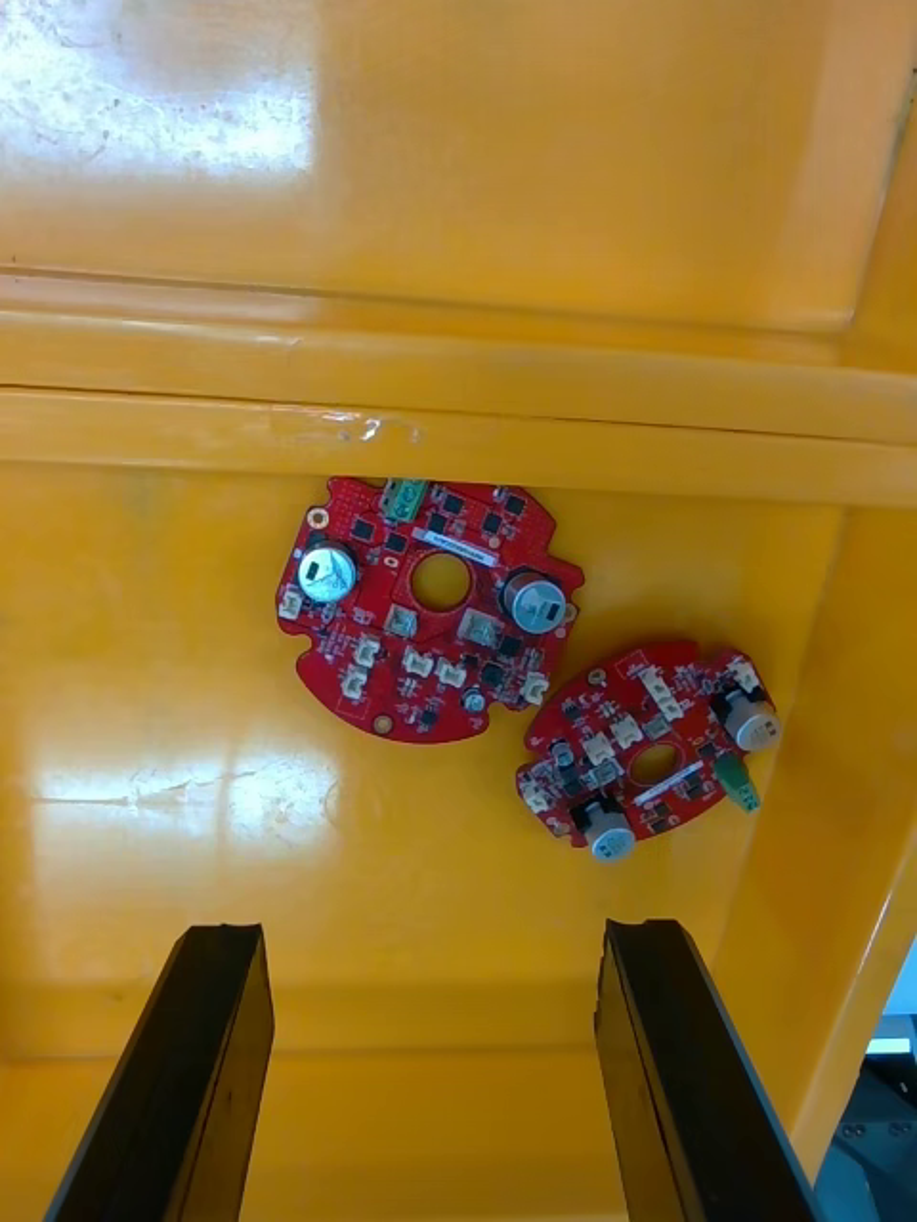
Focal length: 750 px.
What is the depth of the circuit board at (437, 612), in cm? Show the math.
True span: about 9.3 cm
Endpoints: (277, 601), (572, 622)
Apparent span = sqrt((572 - 277)^2 + (622 - 601)^2) = 296 px
Depth = focal length * true span / apparent span = 750 * 9.3 / 296 = 23.6 cm
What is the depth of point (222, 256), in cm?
19.9
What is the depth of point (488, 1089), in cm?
30.9
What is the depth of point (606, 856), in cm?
26.3
